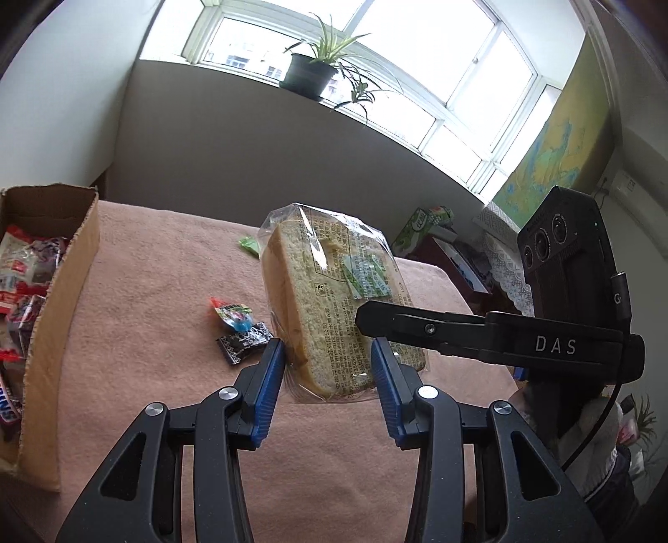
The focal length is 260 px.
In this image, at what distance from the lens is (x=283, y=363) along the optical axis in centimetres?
10.6

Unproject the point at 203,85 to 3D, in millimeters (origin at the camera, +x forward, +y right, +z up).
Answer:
(475, -331, 507)

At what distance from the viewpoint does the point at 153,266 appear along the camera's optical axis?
0.725ft

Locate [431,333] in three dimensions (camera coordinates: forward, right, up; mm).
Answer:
(107, 46, -25)

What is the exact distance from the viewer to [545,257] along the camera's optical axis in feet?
0.443

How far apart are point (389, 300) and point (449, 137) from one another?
203.3 centimetres

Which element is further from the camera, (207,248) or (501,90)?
(501,90)

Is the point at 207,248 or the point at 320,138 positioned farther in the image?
the point at 320,138

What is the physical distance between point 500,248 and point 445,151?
101.9 centimetres

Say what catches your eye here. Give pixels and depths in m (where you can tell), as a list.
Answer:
- potted plant (309, 71): 0.541 m
- open cardboard box (63, 313)
- pink cloth (167, 272): 0.226 m
- black wrapper (244, 341): 0.210 m
- side table (459, 255): 0.991 m

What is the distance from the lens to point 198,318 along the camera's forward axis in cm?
21.1

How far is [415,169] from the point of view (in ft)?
2.841

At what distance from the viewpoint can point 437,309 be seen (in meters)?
0.429

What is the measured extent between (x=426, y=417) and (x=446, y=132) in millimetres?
2079

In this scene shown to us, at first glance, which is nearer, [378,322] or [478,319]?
[478,319]

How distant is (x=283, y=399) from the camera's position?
19.3 cm

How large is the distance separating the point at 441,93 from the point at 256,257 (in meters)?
1.870

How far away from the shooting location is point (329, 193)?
841 mm
